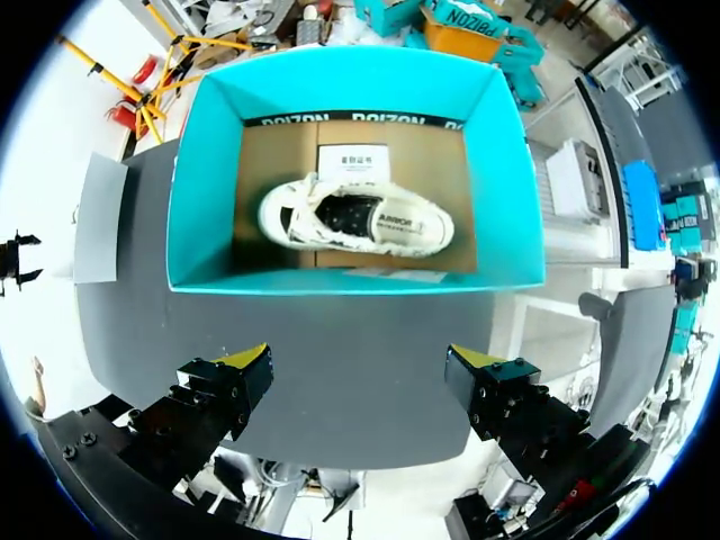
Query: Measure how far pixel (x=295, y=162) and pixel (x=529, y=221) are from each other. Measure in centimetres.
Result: About 34.0 cm
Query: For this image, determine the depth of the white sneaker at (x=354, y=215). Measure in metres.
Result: About 0.273 m
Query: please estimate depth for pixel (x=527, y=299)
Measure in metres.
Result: About 0.508 m
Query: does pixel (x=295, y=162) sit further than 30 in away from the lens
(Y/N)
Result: N
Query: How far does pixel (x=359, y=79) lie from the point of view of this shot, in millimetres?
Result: About 247 mm
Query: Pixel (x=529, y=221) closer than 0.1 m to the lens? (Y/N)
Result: N
